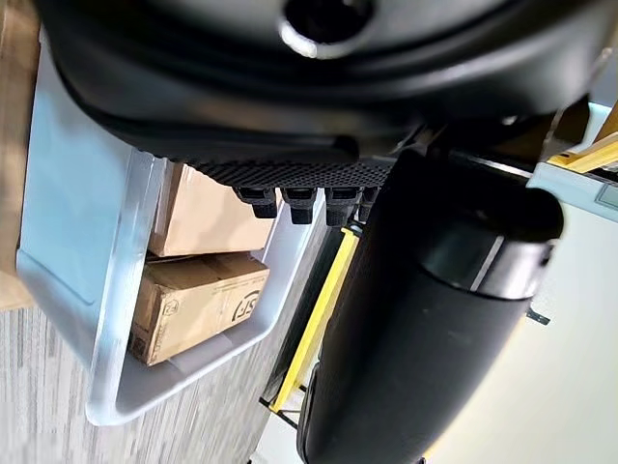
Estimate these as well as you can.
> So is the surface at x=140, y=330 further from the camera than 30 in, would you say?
no
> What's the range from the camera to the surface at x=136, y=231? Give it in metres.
0.296 m.
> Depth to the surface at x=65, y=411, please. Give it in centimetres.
It's 85.1 cm away.
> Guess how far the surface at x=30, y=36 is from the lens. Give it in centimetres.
About 38.1 cm from the camera.
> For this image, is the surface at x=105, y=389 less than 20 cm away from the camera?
no
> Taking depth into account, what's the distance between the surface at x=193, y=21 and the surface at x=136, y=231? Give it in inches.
Straight line: 12.0 in.
